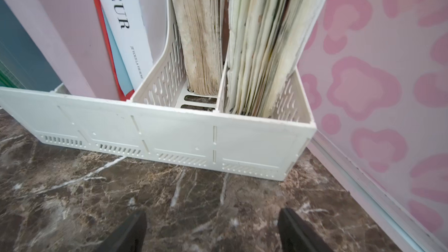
lateral/vertical alignment correction for the organiser located at (180, 131)
Report lengths in cm. 3.1 cm to the left; 0.8 cm up
Would the organiser located at (180, 131) remain out ahead of the end effector after it moves 6.1 cm forward? Reply YES or NO. YES
